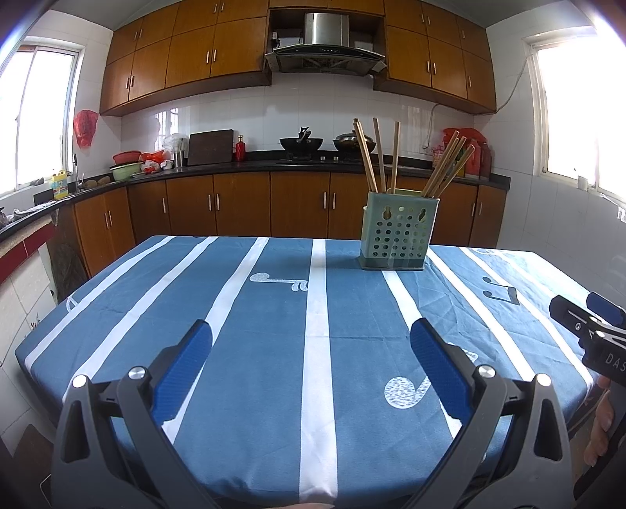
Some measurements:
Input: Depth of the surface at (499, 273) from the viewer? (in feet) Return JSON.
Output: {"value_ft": 1.4}
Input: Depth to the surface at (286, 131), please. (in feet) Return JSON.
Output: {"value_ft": 6.2}
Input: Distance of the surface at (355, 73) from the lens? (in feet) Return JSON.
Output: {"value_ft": 5.4}
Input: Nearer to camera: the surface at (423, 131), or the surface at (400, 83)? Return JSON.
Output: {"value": "surface at (400, 83)"}
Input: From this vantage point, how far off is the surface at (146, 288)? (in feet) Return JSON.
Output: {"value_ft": 1.1}
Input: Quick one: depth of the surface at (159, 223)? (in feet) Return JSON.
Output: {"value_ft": 5.1}
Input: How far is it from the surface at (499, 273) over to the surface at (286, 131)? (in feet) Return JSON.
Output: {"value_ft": 6.4}
